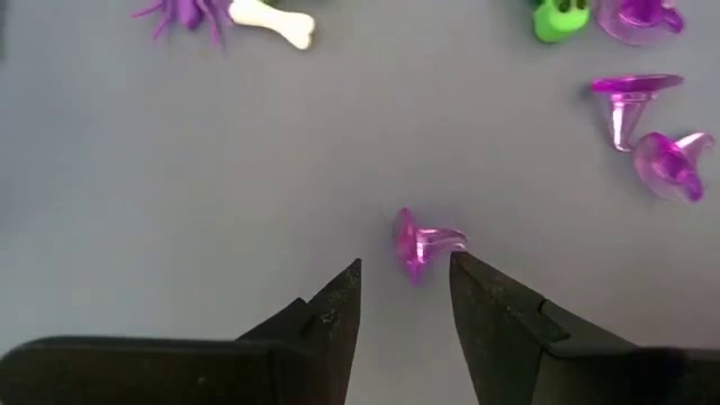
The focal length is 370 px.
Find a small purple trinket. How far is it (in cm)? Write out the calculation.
Pixel: (421, 242)
Edges: (402, 208), (436, 254)
Span in pixels = √((436 − 402)² + (254 − 208)²) = 57 px
Real span ≈ 1.8 cm
Depth = focal length × real span / span in pixels = 370 × 1.8 / 57 = 11.7 cm
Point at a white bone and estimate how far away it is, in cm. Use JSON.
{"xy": [281, 20], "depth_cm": 10.5}
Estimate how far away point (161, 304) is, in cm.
11.7
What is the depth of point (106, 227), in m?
0.115
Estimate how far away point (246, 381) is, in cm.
3.6
